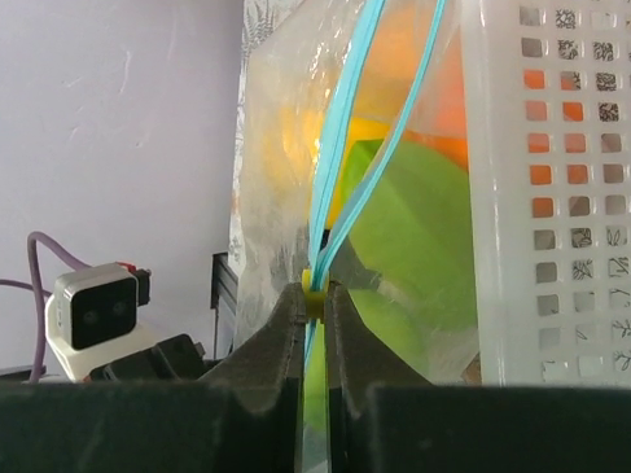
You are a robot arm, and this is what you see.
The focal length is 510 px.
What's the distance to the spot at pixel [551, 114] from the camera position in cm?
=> The spot at pixel [551, 114] appears at a camera distance of 16.3 cm.
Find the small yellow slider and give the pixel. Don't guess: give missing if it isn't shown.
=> [316, 294]
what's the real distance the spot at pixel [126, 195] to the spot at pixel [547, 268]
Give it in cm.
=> The vector from the spot at pixel [126, 195] to the spot at pixel [547, 268] has a length of 65.6 cm.
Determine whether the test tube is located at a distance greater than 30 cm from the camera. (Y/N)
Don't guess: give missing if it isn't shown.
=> missing
